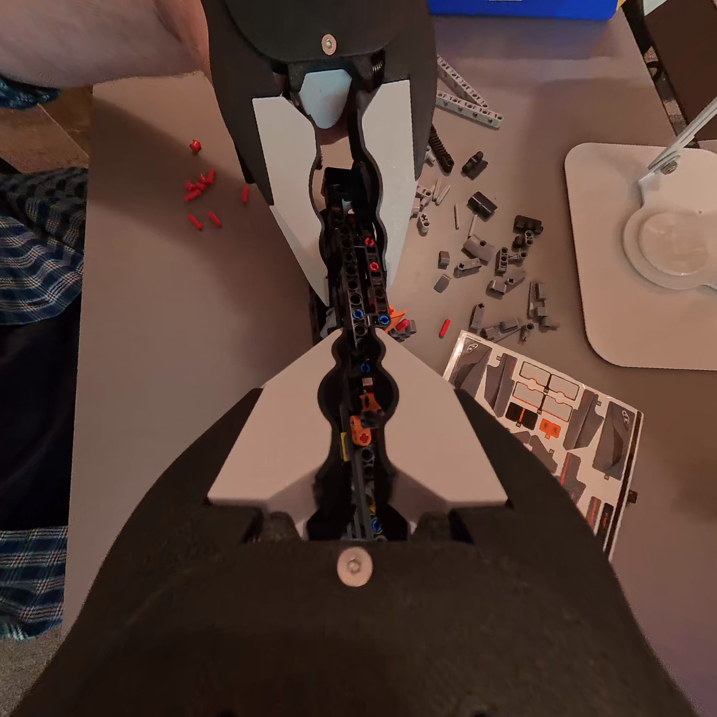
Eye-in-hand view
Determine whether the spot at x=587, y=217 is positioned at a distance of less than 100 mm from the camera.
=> No
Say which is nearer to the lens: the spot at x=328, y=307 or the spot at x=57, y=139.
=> The spot at x=328, y=307
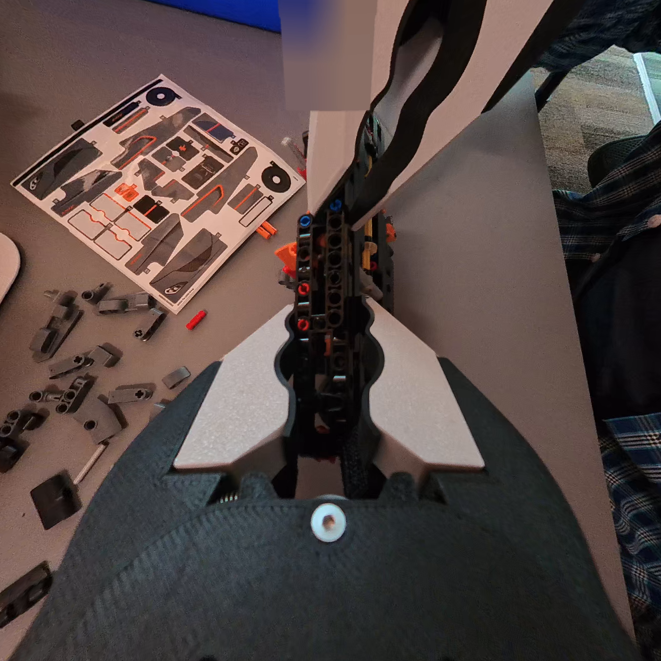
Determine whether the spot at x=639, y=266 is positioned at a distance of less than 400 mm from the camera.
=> Yes
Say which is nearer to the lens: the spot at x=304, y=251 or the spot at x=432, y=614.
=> The spot at x=432, y=614
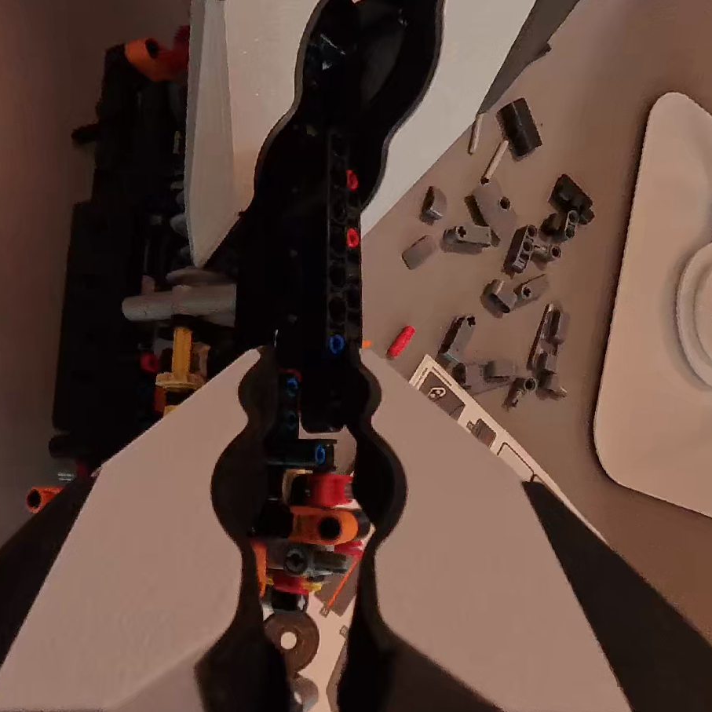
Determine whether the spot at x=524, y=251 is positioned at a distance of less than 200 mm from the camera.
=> No
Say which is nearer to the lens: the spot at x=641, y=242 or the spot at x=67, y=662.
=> The spot at x=67, y=662
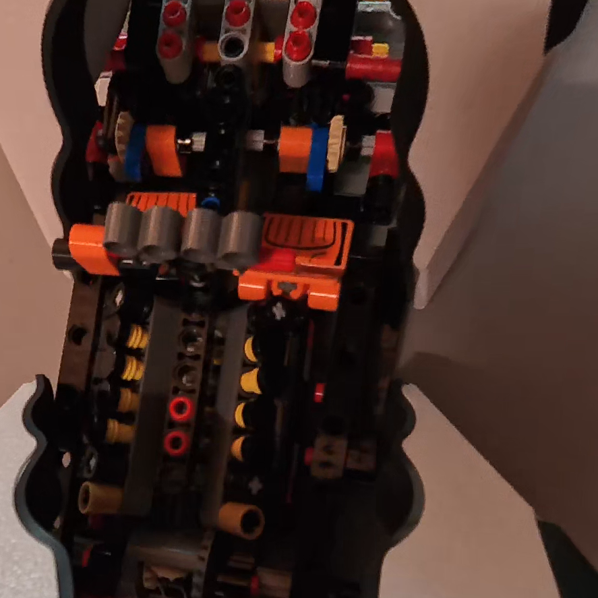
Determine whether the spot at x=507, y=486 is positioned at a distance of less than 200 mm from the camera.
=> Yes
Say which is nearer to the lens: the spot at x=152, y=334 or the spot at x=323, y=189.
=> The spot at x=152, y=334
